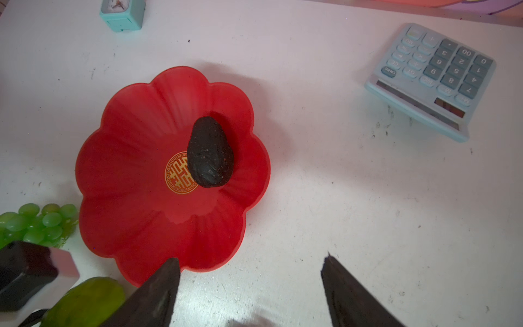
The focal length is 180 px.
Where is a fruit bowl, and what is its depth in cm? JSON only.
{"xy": [151, 217], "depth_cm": 26.3}
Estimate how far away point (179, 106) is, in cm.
28.0
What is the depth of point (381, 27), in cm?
28.5
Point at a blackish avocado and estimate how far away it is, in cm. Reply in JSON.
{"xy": [209, 151], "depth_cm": 22.0}
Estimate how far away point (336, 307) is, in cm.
8.3
